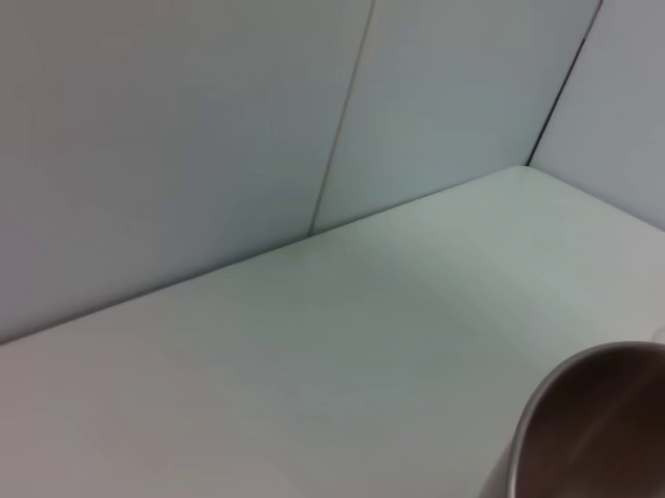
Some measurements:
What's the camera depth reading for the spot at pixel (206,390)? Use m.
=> 0.341
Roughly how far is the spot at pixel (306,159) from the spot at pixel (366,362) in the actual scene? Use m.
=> 0.150
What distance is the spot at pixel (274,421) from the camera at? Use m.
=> 0.334
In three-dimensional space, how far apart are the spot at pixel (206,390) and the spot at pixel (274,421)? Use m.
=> 0.041
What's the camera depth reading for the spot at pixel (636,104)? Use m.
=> 0.704
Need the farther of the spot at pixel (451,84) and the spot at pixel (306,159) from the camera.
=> spot at pixel (451,84)
